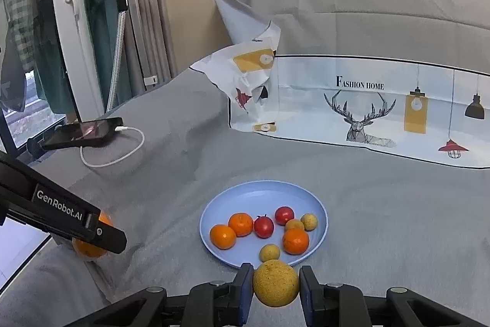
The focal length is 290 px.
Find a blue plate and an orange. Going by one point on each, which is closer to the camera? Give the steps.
Blue plate: pixel (261, 198), depth ≈ 50.4 cm
Orange: pixel (295, 241), depth ≈ 39.9 cm
Compare the depths: 39.9 < 50.4
Closer to the camera: orange
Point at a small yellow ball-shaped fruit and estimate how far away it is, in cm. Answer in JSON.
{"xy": [276, 280], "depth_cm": 12.5}
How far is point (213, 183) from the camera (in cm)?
55.0
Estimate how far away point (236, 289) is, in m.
0.10
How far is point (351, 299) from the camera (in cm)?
8.6
